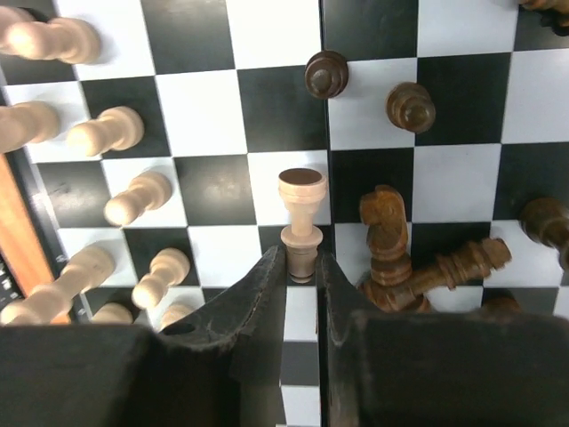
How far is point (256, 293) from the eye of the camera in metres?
0.10

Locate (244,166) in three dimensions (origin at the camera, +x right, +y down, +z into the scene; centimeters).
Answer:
(-1.6, -1.9, 15.6)

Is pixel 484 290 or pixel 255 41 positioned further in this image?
pixel 484 290

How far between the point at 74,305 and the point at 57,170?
74 millimetres

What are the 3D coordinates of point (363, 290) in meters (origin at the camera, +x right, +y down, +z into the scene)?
(0.033, 0.032, 0.159)

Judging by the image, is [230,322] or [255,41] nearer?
[230,322]

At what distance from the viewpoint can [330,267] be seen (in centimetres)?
11.8

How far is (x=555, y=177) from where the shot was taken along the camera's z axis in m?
0.14

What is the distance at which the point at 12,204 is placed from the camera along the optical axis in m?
0.20

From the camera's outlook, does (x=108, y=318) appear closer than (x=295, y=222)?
No

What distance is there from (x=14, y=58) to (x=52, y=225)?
7.2 cm

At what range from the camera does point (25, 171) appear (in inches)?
6.91

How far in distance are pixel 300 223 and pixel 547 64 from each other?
0.328ft

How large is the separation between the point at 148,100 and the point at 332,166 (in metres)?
0.07

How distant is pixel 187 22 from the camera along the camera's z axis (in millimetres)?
137

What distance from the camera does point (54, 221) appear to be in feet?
0.60

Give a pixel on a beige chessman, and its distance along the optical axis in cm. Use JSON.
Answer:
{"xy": [301, 213], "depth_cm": 12.9}

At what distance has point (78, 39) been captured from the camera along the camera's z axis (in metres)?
0.14
